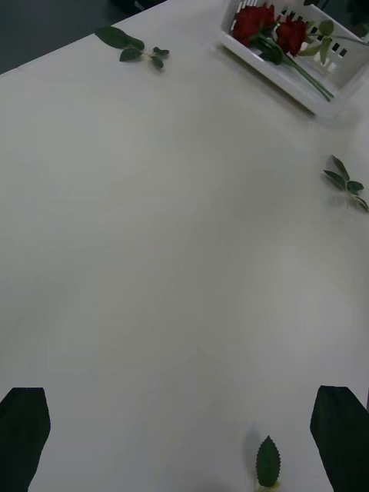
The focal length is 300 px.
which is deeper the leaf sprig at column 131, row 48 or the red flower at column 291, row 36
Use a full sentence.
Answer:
In this photo, of the leaf sprig at column 131, row 48 and the red flower at column 291, row 36, the more distant one is the red flower.
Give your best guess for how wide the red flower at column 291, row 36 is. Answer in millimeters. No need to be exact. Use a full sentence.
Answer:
The physical width of the red flower at column 291, row 36 comes out to 75 millimeters.
